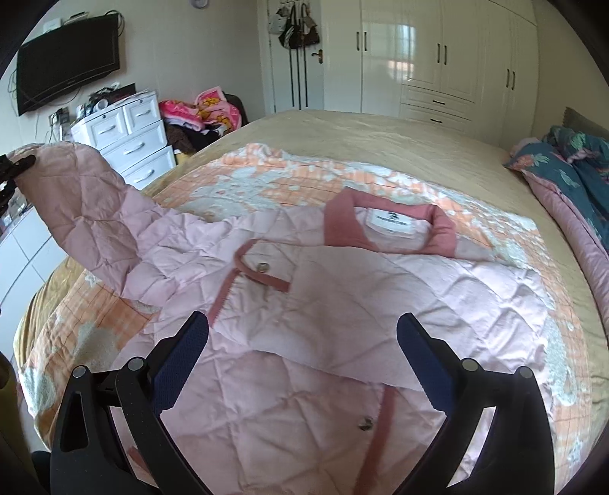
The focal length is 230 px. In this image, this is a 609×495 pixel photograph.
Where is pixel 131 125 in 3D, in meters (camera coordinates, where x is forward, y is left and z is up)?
(0.939, 0.996, 0.721)

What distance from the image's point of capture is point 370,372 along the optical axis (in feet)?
0.611

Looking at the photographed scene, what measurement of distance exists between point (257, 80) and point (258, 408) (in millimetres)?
3398

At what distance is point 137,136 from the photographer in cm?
100.6

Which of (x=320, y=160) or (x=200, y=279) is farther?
(x=320, y=160)

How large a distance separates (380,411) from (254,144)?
2.091 ft

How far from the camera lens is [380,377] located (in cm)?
18.2

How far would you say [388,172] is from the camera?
1.761ft

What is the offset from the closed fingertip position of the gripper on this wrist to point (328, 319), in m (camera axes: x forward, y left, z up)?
(0.091, -0.024, -0.031)

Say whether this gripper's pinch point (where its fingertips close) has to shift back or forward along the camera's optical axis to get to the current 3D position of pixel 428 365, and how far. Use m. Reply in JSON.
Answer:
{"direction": "back", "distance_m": 0.058}

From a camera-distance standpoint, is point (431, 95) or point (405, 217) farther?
point (431, 95)

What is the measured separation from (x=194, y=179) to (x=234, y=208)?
0.717ft

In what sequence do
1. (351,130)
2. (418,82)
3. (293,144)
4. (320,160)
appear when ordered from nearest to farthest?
(320,160)
(293,144)
(351,130)
(418,82)

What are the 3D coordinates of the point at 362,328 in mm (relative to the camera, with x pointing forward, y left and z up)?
(211, -57, -75)

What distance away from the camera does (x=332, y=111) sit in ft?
4.275

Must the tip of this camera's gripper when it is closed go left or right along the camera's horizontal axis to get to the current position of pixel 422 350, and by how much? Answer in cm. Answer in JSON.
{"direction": "right", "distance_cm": 4.7}

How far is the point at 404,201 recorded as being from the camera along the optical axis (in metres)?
0.458

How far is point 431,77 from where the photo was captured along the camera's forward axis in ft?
5.047

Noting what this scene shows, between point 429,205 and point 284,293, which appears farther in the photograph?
point 429,205

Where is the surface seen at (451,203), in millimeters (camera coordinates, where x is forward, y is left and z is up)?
(439, -334, 103)

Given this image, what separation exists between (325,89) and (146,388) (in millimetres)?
2614

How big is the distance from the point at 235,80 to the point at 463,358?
2974mm

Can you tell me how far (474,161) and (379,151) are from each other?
474mm

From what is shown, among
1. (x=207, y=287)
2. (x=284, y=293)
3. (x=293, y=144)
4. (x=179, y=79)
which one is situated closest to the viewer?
(x=284, y=293)

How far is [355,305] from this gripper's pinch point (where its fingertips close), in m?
0.114

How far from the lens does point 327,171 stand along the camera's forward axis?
1.749ft

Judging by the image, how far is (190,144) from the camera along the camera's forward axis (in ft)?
4.254
